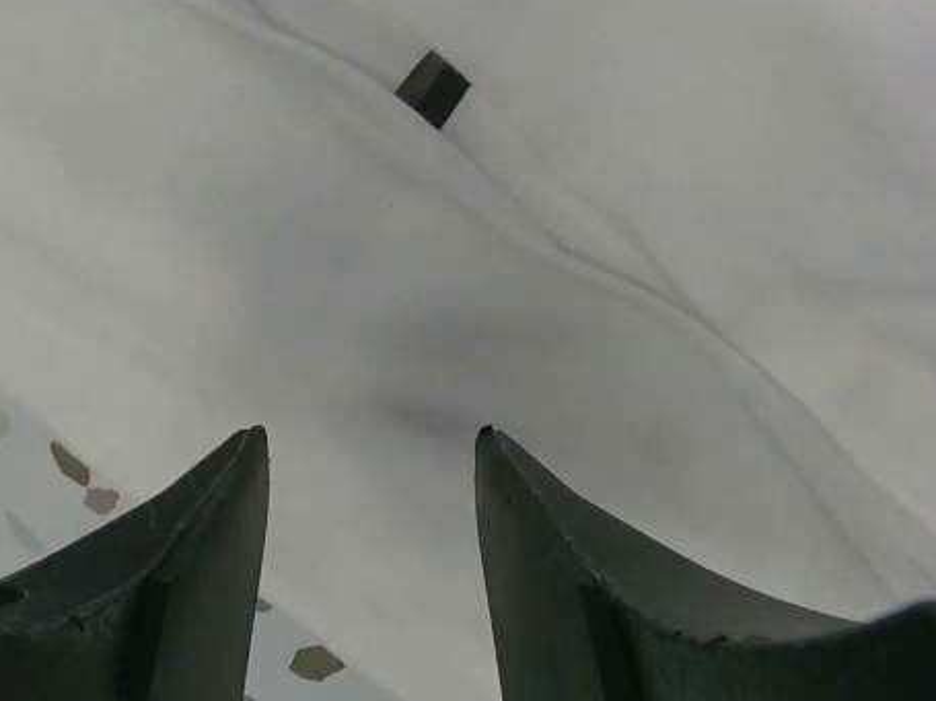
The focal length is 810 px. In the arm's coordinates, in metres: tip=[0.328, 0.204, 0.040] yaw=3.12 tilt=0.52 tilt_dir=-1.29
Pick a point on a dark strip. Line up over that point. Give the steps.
Dark strip: at (435, 87)
Spot straight below the gripper: (395, 379)
Offset right in the picture ~ 0.008 m
Offset up in the picture ~ 0.062 m
Picture right, in the arm's axes = (cos(yaw), sin(yaw)) = (cos(3.12), sin(3.12)) = (-1.000, 0.022)
Picture up, in the arm's axes = (-sin(yaw), cos(yaw)) = (-0.022, -1.000)
Move = offset right * picture right + offset up * picture up = 0.008 * (-1.000, 0.022) + 0.062 * (-0.022, -1.000) = (-0.009, -0.062) m
Target = tip + move = (0.328, 0.204) + (-0.009, -0.062) = (0.319, 0.142) m
Length of the move = sqrt((-0.009)**2 + (-0.062)**2) = 0.063 m
Lined up already (within 0.02 m)? 0.063 >= 0.02, so no
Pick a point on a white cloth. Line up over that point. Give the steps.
White cloth: at (700, 247)
Spot straight below the gripper: (395, 379)
Offset right in the picture ~ 0.059 m
Offset up in the picture ~ 0.033 m
Picture right, in the arm's axes = (cos(yaw), sin(yaw)) = (cos(3.12), sin(3.12)) = (-1.000, 0.022)
Picture up, in the arm's axes = (-sin(yaw), cos(yaw)) = (-0.022, -1.000)
Move = offset right * picture right + offset up * picture up = 0.059 * (-1.000, 0.022) + 0.033 * (-0.022, -1.000) = (-0.060, -0.032) m
Target = tip + move = (0.328, 0.204) + (-0.060, -0.032) = (0.268, 0.172) m
Length of the move = sqrt((-0.060)**2 + (-0.032)**2) = 0.068 m
Lined up already (within 0.02 m)? 0.068 >= 0.02, so no
